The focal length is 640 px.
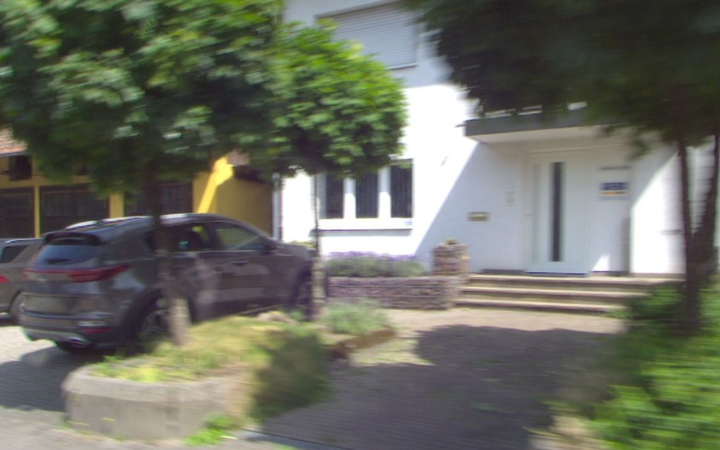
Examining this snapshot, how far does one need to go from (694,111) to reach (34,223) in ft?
72.6

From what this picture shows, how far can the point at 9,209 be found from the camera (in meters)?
22.3

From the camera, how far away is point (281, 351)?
221 inches

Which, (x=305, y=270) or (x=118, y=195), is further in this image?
(x=305, y=270)

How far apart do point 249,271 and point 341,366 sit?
2.47 meters

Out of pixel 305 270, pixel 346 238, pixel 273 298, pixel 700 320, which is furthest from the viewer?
pixel 346 238

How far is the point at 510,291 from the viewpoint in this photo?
9.79 metres

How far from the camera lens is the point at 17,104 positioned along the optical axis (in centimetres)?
454

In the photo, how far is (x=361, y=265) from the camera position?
11.0 meters

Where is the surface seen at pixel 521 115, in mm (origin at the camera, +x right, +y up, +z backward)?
(1037, 673, -4163)

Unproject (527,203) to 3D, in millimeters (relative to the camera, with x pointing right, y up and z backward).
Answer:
(2869, 340, -11014)

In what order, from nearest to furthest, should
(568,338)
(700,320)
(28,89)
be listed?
(700,320)
(28,89)
(568,338)

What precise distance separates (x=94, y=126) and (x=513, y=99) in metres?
2.80

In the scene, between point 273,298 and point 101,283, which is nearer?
point 101,283

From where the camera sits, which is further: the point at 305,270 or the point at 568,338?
the point at 305,270

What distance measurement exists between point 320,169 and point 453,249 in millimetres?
2895

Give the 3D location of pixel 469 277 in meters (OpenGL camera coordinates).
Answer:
(1.81, -0.84, -10.57)

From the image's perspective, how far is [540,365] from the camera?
255 inches

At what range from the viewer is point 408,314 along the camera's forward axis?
32.2ft

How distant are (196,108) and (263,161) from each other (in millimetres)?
899

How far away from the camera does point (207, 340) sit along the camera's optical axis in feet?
18.5

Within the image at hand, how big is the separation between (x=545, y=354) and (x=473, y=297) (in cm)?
329

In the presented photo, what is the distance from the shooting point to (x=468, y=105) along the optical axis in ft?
14.0
